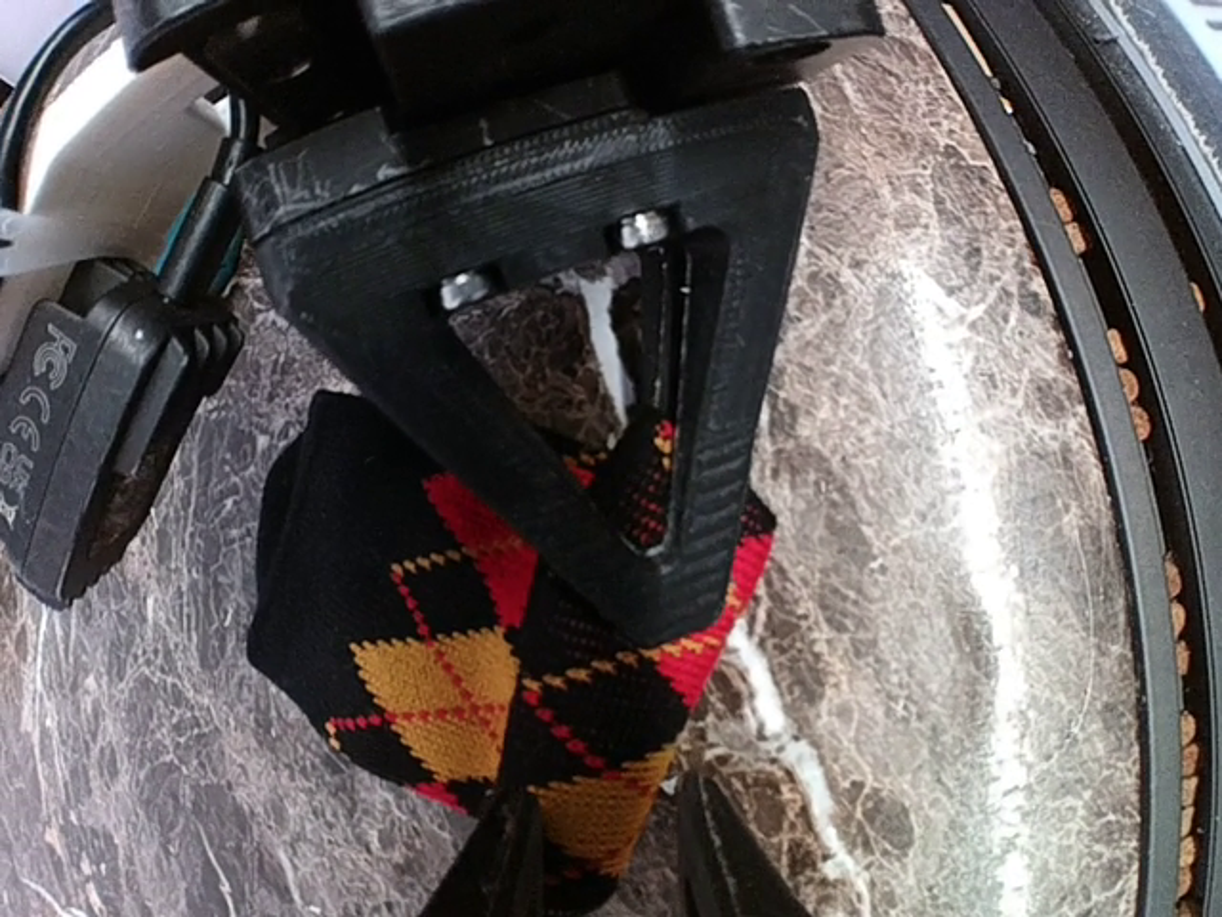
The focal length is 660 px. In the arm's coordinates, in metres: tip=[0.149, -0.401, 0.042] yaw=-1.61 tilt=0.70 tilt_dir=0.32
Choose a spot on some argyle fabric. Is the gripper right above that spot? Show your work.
Argyle fabric: at (430, 648)
Spot straight below the gripper: (613, 799)
Error right in the image: about -0.042 m
Error up in the image: about 0.023 m
Image right, in the arm's axes = (cos(yaw), sin(yaw)) = (cos(-1.61), sin(-1.61)) = (-0.039, -0.999)
Image up, in the arm's axes = (-sin(yaw), cos(yaw)) = (0.999, -0.039)
Move = error right * image right + error up * image up = -0.042 * (-0.039, -0.999) + 0.023 * (0.999, -0.039) = (0.025, 0.041) m
Target = tip + move = (0.149, -0.401) + (0.025, 0.041) = (0.174, -0.360) m
Length of the move = sqrt(0.025^2 + 0.041^2) = 0.048 m
Lined up (within 0.02 m)? 0.048 >= 0.02, so no
